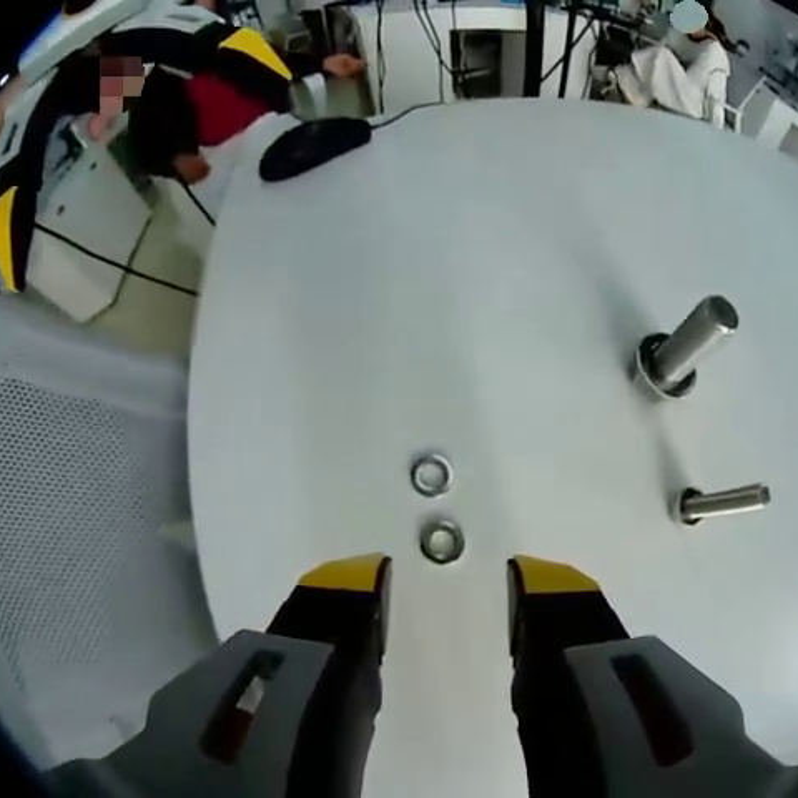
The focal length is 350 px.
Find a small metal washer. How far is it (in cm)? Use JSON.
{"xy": [429, 472], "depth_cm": 15.4}
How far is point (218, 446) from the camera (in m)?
0.17
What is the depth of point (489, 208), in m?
0.21
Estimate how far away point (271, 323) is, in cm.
19.1
